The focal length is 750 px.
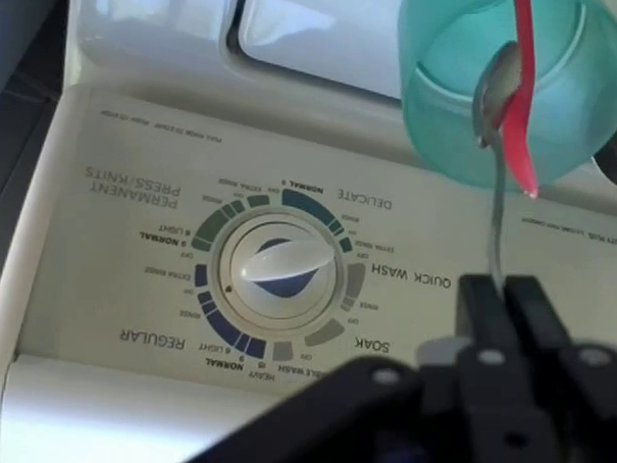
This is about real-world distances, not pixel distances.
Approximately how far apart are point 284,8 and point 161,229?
13.5 cm

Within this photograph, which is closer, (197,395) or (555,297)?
(197,395)

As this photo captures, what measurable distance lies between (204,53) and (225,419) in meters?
0.201

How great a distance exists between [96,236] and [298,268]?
103mm

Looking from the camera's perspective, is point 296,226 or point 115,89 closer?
point 296,226

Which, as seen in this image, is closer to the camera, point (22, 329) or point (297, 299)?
point (22, 329)

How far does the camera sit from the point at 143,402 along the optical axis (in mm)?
362

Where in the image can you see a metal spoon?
[497, 217]

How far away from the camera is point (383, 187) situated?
434 millimetres

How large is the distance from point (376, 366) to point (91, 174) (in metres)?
0.303

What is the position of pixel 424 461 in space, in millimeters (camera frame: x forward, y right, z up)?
(122, 19, -38)

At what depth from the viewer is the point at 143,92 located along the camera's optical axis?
1.442ft

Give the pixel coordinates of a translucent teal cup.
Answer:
[446, 120]

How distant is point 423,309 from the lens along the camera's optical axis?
1.362 ft

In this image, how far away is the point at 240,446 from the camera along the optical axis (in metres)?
0.102

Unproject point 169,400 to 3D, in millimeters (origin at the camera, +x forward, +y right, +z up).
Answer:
(365, -67, -82)

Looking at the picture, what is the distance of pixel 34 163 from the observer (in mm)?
828

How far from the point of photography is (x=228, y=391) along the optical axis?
377 mm

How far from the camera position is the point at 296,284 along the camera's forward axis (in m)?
0.393
